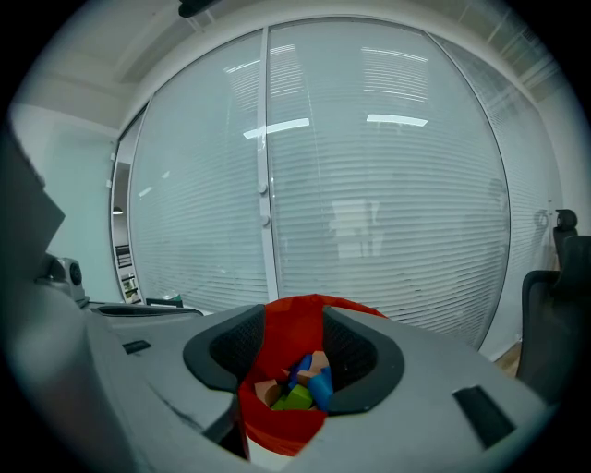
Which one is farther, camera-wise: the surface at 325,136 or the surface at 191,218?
The surface at 191,218

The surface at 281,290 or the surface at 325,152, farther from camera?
The surface at 281,290

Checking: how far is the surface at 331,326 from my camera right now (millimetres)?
Around 89 millimeters

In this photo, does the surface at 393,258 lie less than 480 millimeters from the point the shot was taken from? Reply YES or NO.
YES

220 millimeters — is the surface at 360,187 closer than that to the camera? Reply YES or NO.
NO

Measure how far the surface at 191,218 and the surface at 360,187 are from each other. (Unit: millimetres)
Around 609 millimeters

